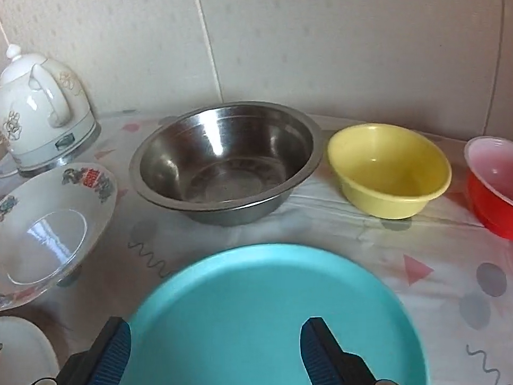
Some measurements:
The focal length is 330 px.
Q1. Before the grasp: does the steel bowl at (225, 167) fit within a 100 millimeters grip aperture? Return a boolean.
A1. false

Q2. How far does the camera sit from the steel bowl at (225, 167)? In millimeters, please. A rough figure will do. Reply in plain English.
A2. The camera sees the steel bowl at (225, 167) at a depth of 349 millimeters.

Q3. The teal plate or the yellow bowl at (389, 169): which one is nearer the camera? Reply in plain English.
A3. Depth-wise, of the teal plate and the yellow bowl at (389, 169), the nearer is the teal plate.

